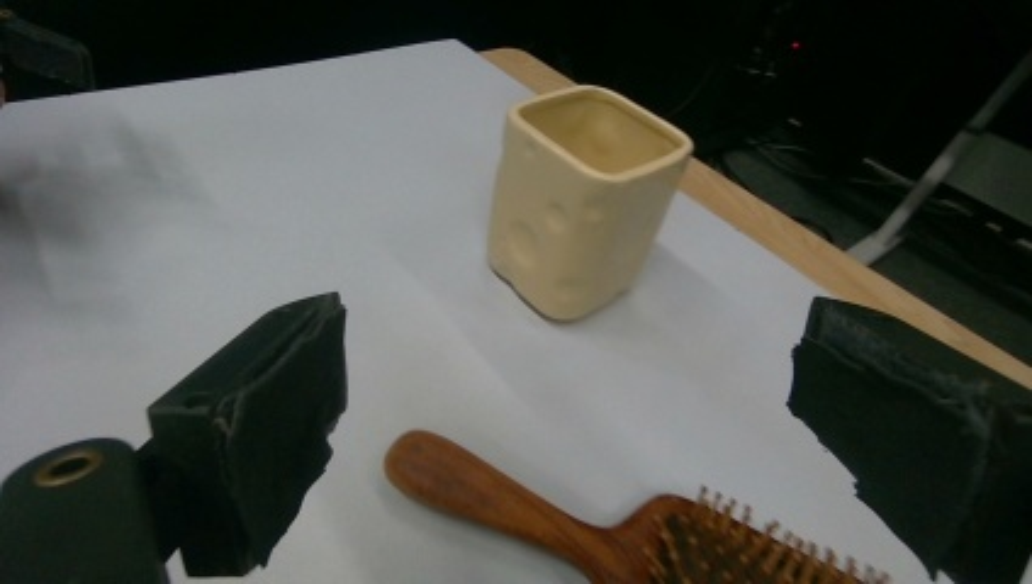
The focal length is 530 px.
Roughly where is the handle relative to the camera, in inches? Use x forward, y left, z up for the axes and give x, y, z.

(9.1, 1.3, -3.1)

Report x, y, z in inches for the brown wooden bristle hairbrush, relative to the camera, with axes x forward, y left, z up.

(8.8, -2.8, -4.2)

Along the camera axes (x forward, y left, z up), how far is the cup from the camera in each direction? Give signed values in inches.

(11.0, -0.7, 1.3)

